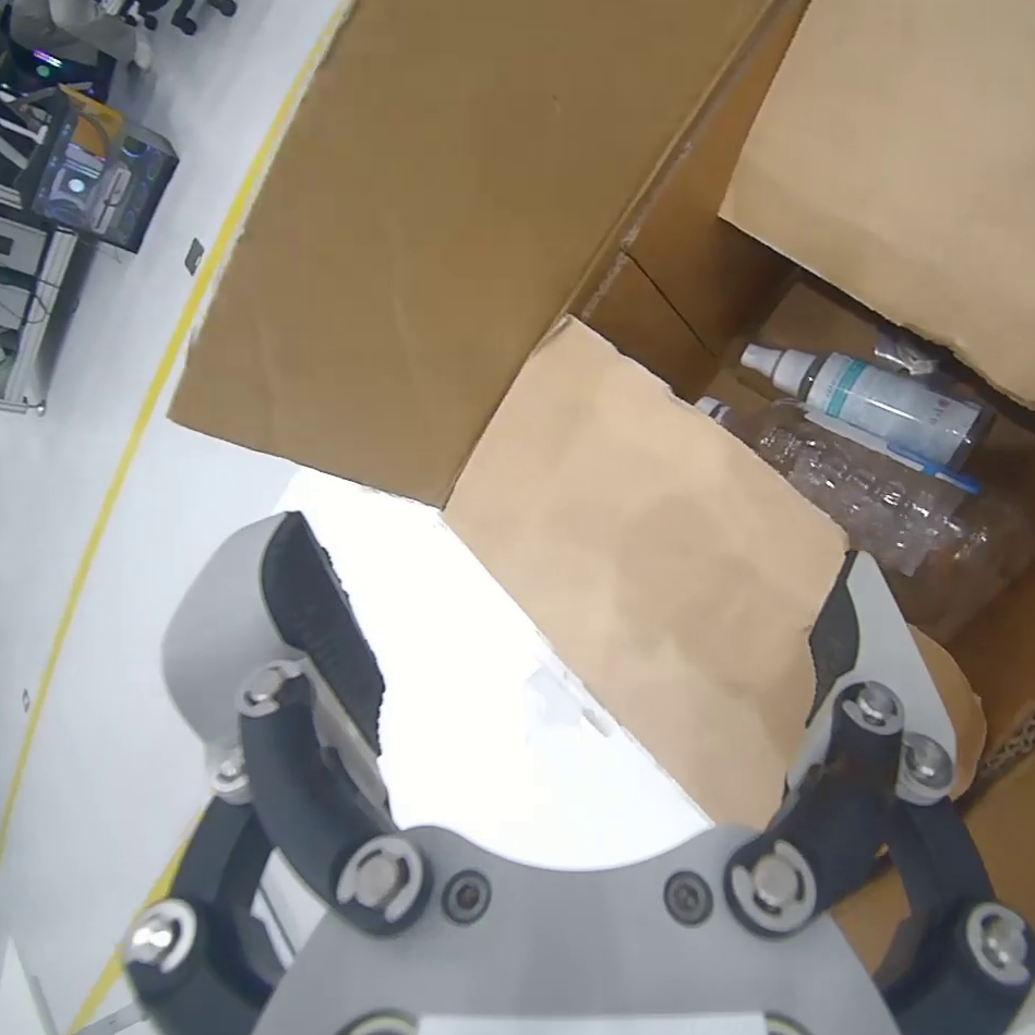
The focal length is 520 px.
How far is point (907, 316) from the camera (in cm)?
20.9
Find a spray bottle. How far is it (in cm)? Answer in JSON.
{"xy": [871, 398], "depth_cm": 28.1}
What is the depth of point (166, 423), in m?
1.905
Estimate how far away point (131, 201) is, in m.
1.935
